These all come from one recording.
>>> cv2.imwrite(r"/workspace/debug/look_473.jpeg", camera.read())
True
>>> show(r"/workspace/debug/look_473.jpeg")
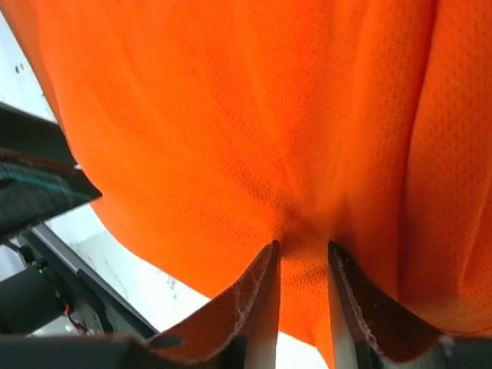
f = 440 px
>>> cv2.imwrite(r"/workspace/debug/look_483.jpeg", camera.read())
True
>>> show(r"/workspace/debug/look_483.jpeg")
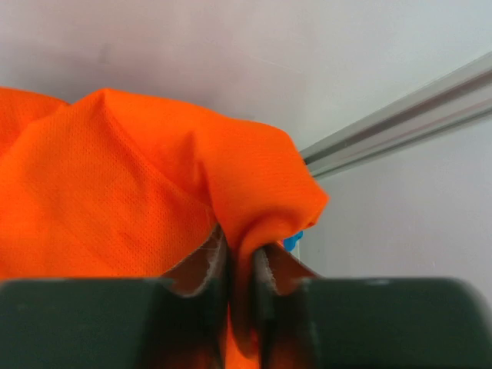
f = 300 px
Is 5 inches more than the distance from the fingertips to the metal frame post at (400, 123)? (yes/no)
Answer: No
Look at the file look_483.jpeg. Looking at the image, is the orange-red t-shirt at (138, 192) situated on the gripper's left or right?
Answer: left
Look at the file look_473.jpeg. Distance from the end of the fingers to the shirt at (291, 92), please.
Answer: 2.2 inches in a straight line.
